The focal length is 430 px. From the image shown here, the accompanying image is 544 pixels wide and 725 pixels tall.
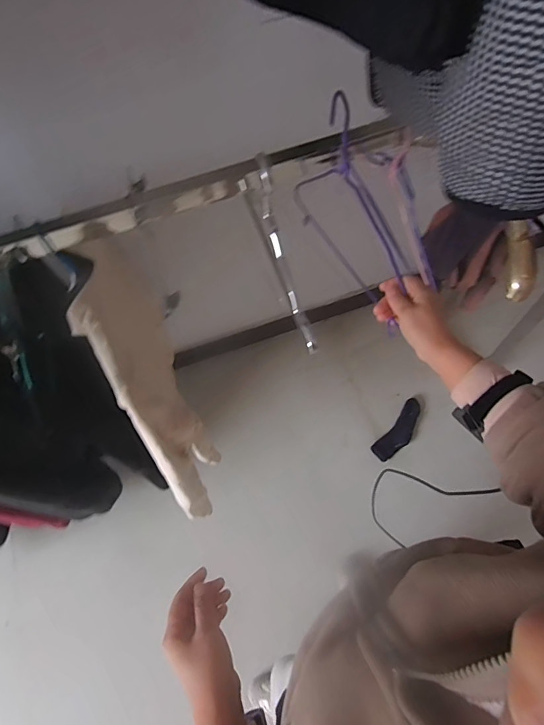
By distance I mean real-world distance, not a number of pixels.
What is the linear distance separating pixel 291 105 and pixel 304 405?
994 millimetres

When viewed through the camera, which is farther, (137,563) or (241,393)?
(241,393)

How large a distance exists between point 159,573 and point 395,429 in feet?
2.868

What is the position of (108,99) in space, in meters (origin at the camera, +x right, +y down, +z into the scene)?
(-0.297, -0.478, 0.827)

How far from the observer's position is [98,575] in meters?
1.318

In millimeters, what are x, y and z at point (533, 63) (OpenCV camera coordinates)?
(139, -158, 233)

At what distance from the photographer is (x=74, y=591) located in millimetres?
1326

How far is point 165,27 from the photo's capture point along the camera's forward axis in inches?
30.65

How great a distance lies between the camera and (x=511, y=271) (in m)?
0.750

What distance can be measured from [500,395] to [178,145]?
76.3cm

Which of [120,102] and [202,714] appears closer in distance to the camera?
[202,714]

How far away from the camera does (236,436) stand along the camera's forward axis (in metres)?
1.617

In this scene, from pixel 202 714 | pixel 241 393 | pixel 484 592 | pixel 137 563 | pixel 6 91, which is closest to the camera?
pixel 484 592

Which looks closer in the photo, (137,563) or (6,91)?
(6,91)

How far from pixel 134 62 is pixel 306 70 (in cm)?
30.7

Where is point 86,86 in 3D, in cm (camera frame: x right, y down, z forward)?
(-32.8, -48.9, 80.9)

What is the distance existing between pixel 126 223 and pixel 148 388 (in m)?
0.325

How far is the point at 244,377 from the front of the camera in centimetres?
162.3

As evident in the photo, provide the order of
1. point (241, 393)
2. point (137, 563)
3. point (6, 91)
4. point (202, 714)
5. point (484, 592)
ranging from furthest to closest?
point (241, 393) → point (137, 563) → point (6, 91) → point (202, 714) → point (484, 592)

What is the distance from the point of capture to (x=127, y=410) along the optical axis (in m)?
0.642

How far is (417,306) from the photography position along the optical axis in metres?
0.528

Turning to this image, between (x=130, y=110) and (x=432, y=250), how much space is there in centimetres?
66.3

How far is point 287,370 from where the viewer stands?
159.2 centimetres
